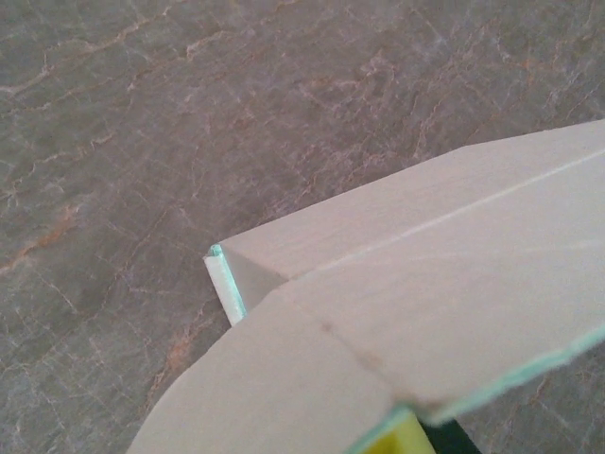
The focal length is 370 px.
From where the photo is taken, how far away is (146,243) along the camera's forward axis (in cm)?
22.1

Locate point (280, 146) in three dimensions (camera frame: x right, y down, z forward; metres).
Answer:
(-0.012, -0.056, 0.256)

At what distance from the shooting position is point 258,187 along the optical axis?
0.244 meters

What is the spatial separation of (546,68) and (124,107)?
0.351 meters

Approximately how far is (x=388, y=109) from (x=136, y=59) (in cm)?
18.5

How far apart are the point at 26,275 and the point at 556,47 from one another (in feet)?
1.481

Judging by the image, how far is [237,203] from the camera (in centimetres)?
23.8

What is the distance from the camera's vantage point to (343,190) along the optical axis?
0.833ft

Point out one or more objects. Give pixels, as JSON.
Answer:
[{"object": "paper box", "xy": [426, 285]}]

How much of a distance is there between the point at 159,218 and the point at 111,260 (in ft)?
0.118

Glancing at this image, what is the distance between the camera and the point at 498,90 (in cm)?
30.8

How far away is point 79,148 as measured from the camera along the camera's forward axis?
0.232 m

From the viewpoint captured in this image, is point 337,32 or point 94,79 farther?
point 337,32

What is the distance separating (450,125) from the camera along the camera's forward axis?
0.288 metres

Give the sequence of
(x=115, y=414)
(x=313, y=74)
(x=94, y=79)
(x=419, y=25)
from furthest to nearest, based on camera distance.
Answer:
(x=419, y=25)
(x=313, y=74)
(x=94, y=79)
(x=115, y=414)

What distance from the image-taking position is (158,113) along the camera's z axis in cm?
24.9

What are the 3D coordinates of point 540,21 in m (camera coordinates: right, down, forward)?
(0.227, -0.193, 0.345)
